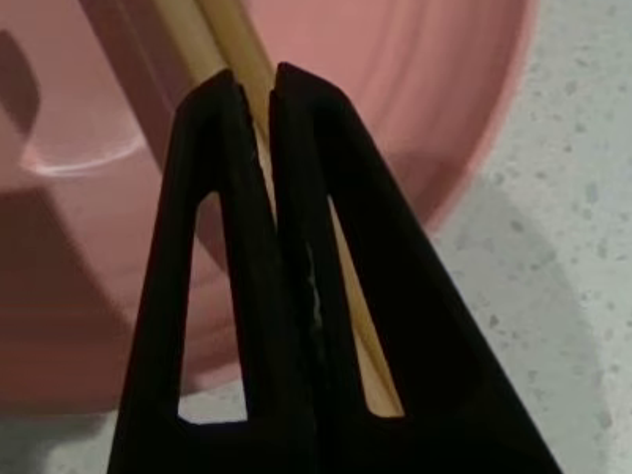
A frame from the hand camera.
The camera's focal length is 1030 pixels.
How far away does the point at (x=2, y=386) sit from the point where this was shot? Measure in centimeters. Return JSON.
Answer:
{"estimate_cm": 16.7}
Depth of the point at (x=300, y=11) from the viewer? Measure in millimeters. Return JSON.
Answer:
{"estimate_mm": 215}
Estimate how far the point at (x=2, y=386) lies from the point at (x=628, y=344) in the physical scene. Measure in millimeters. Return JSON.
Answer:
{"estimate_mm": 181}
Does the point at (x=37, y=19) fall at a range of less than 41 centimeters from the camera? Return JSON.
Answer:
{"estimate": true}
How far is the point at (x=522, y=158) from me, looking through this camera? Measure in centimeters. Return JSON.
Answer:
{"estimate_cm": 27.1}
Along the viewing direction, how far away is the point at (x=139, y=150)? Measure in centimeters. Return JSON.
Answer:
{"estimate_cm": 20.1}
